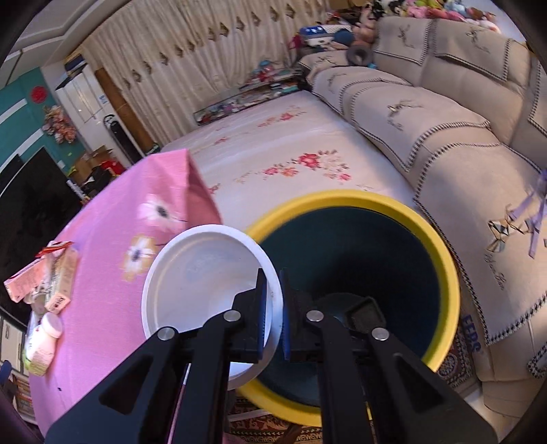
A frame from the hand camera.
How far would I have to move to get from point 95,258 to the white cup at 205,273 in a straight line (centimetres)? 25.1
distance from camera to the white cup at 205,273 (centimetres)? 13.6
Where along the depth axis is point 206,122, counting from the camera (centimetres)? 211.7
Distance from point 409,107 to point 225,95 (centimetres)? 223.1
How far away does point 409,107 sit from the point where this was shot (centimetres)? 64.0
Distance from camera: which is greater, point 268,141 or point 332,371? point 268,141
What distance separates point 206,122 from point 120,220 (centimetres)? 224.0
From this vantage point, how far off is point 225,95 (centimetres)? 220.8
